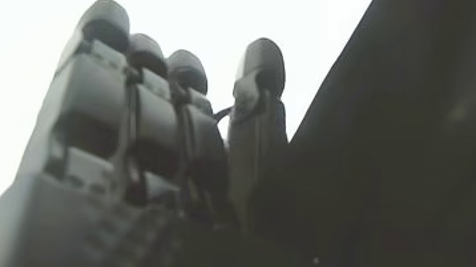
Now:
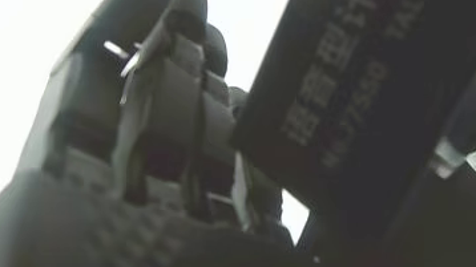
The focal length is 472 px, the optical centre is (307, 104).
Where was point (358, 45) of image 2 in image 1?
out of view
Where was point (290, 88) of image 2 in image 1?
out of view
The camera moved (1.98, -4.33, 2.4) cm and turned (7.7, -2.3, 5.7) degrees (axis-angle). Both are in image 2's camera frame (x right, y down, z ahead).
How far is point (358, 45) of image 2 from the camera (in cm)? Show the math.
Same point in image 1: out of view, so can't triangulate
Depth by eye ≈ 6.8 cm
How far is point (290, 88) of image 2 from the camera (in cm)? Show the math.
Same point in image 1: out of view, so can't triangulate
Depth by eye ≈ 7.6 cm
